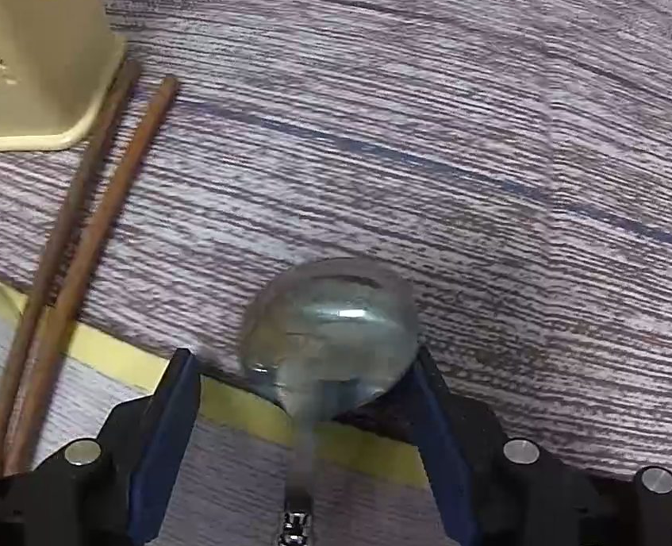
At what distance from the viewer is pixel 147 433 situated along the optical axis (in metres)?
0.082

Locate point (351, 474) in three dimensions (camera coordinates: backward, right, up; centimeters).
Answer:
(-11.8, 0.4, -5.2)

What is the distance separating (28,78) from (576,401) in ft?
0.634

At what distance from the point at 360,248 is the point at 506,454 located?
7.8 centimetres

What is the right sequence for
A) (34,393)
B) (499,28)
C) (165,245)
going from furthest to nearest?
(499,28)
(165,245)
(34,393)

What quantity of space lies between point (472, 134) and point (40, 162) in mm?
157

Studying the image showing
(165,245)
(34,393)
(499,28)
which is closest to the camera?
(34,393)

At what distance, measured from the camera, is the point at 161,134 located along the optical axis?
6.23 inches

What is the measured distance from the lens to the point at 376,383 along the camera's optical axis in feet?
0.347

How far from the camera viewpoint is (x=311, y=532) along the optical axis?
0.105m

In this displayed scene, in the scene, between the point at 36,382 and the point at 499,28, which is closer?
the point at 36,382

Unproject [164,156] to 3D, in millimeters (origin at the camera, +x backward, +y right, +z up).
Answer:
(-154, -58, 39)

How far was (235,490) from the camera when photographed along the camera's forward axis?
115 millimetres

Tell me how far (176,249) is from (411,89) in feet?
0.329

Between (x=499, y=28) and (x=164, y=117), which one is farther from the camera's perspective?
(x=499, y=28)

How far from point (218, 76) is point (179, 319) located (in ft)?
0.309

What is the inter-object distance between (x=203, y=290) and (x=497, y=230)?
0.297 feet

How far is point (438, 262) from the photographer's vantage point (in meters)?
0.142

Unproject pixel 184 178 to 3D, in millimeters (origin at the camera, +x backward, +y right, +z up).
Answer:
(-151, -49, 31)

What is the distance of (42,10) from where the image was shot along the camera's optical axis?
0.114m

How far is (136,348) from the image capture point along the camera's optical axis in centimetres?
12.9

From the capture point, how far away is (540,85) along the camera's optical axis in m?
0.171

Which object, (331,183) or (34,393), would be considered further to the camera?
(331,183)
